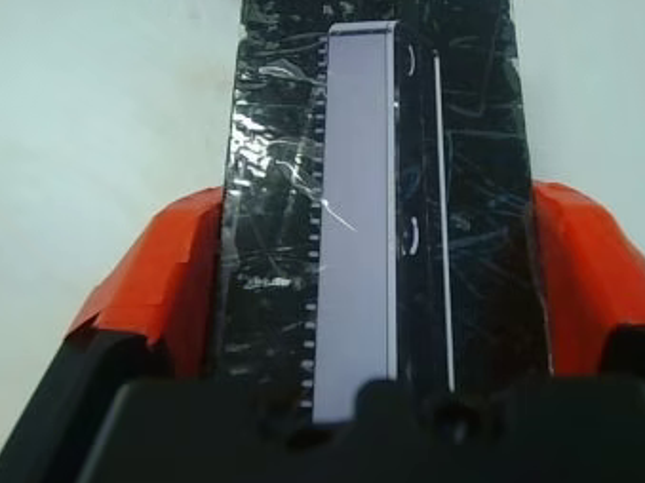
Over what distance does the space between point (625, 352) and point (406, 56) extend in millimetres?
75

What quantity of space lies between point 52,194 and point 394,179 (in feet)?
0.238

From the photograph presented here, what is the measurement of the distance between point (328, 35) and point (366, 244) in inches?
1.91

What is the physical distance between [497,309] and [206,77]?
0.089 meters

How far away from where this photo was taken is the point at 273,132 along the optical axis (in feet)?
0.378

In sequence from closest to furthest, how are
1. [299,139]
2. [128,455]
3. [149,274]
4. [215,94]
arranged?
1. [128,455]
2. [149,274]
3. [299,139]
4. [215,94]

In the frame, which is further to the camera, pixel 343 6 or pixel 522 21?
pixel 522 21

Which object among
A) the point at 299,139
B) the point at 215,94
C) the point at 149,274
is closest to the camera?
the point at 149,274

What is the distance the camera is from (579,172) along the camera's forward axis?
140 millimetres

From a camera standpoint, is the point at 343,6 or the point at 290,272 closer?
the point at 290,272

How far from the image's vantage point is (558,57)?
0.153 metres

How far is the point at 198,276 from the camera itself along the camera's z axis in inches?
3.97

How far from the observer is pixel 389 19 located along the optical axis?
124mm

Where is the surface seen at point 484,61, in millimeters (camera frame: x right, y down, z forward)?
(35, -39, 120)

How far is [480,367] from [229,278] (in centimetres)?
4.7

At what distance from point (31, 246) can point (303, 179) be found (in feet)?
0.189

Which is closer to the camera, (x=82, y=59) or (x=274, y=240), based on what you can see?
(x=274, y=240)

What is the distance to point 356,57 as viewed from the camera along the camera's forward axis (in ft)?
0.396

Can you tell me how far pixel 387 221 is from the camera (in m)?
0.107

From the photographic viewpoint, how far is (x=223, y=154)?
0.134 metres

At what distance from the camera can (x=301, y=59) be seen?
12.1 cm

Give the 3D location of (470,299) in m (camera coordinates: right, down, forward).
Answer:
(0.027, 0.010, 0.101)

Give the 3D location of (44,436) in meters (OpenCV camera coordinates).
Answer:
(-0.032, 0.023, 0.069)
